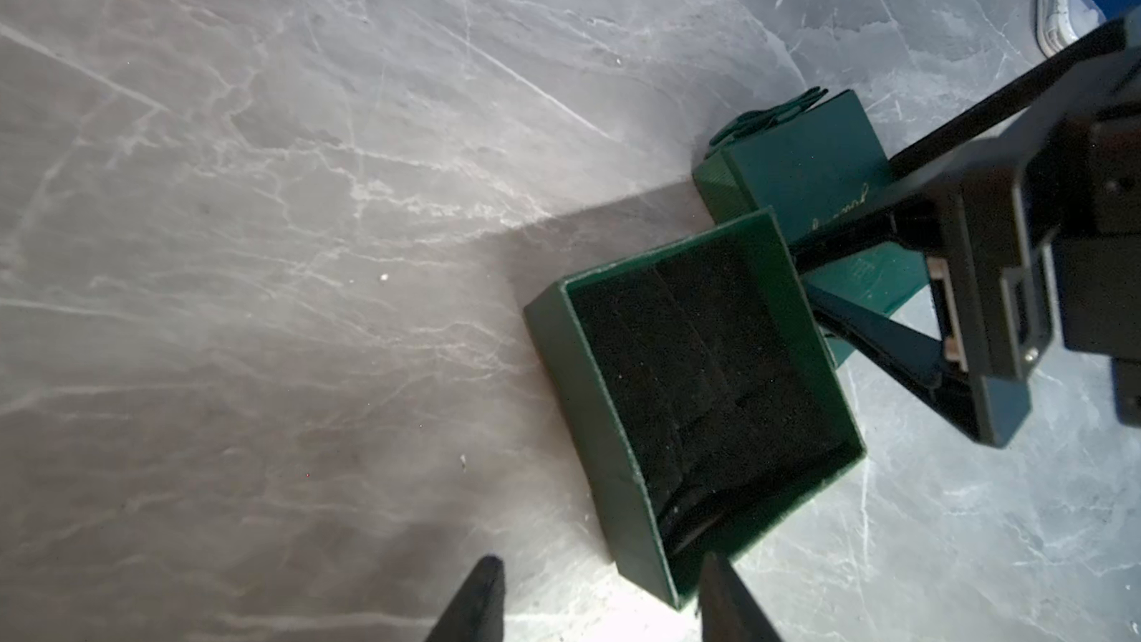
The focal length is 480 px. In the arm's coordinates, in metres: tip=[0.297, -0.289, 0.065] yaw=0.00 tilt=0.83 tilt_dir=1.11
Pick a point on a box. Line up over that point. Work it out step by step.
Box: pixel (680, 346)
Going straight down, the gripper lands at: (531, 536)
Error right in the picture ≈ 0.041 m
Error up in the picture ≈ 0.052 m
Picture right, in the arm's axes = (cos(yaw), sin(yaw)) = (cos(0.00), sin(0.00)) = (1.000, 0.000)
Picture up, in the arm's axes = (-sin(yaw), cos(yaw)) = (0.000, 1.000)
Move = error right × picture right + error up × picture up = 0.041 × (1.000, 0.000) + 0.052 × (0.000, 1.000) = (0.041, 0.052) m
Goal = tip + move = (0.297, -0.289) + (0.041, 0.052) = (0.338, -0.237) m
Distance to move = √(0.041² + 0.052²) = 0.066 m
Already lined up (within 0.02 m)? 0.066 ≥ 0.02, so no
